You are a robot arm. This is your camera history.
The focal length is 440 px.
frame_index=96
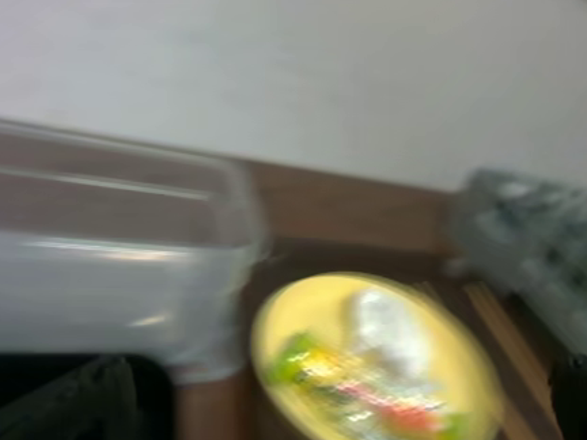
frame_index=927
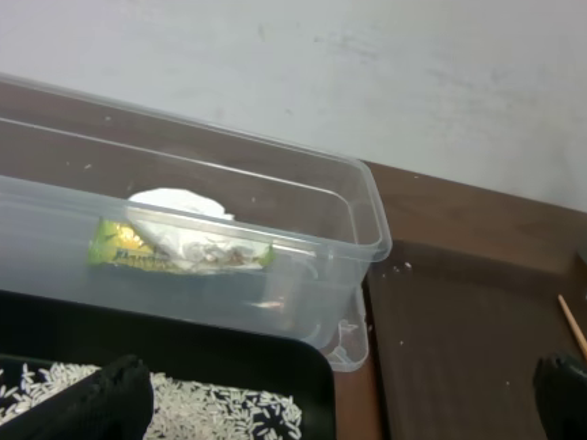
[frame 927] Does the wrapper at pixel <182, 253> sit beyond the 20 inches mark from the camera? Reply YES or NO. NO.
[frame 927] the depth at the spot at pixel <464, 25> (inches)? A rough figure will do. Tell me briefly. It's about 20 inches away.
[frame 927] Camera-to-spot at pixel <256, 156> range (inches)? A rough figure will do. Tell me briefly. That's 14 inches.
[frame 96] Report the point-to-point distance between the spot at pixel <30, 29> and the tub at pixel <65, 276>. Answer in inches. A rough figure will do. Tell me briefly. They're about 15 inches apart.
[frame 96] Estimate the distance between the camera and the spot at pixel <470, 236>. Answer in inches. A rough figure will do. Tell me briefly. 21 inches from the camera.
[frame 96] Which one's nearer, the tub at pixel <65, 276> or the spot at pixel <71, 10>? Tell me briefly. The tub at pixel <65, 276> is closer to the camera.
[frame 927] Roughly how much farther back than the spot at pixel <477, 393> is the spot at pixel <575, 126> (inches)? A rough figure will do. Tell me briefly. It's 11 inches farther away.
